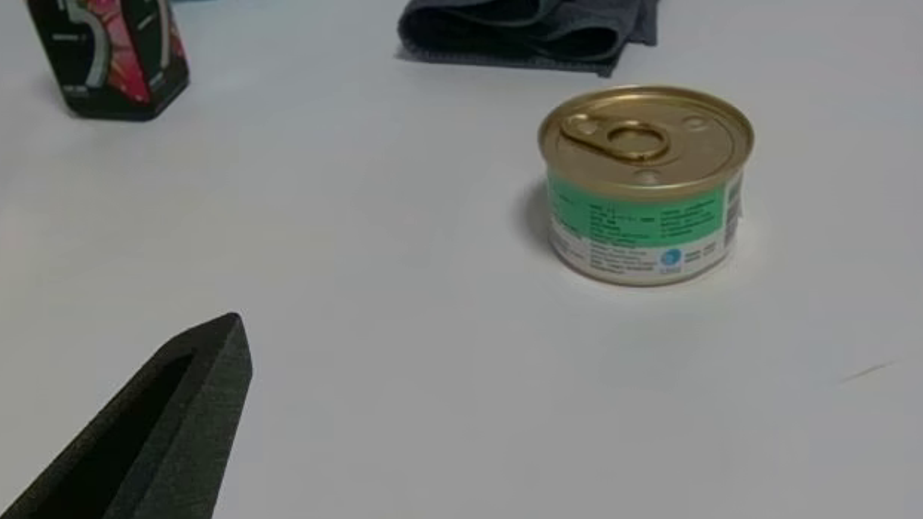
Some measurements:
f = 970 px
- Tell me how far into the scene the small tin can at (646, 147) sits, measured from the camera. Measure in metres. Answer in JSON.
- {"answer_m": 0.308}
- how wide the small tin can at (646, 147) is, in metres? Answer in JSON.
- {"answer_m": 0.060}
